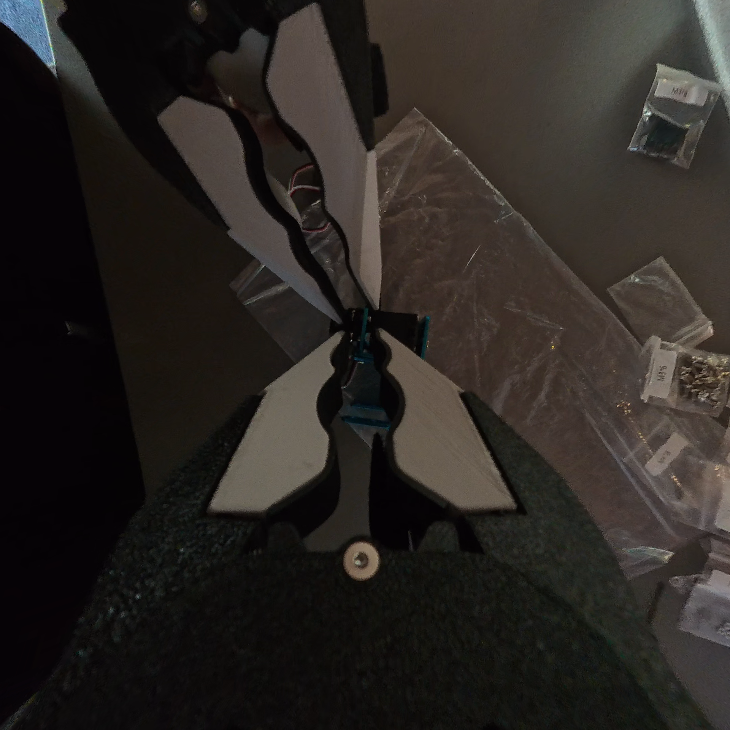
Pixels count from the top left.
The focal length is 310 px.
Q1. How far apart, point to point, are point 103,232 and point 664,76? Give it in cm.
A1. approx 39.0 cm

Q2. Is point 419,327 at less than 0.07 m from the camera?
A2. no

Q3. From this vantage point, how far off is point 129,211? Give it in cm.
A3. I'd say 21.7 cm.

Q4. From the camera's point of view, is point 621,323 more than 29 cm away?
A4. no

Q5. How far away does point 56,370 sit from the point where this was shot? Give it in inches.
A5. The camera is 6.9 in from point 56,370.

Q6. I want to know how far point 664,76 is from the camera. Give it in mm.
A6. I'd say 198 mm.

